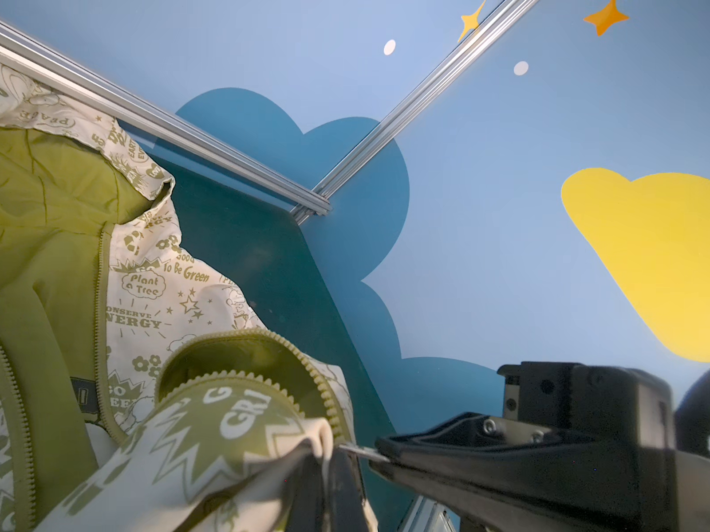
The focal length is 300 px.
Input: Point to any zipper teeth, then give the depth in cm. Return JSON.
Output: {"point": [15, 396], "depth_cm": 17.5}
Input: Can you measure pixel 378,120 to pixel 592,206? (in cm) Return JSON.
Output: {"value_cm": 45.5}
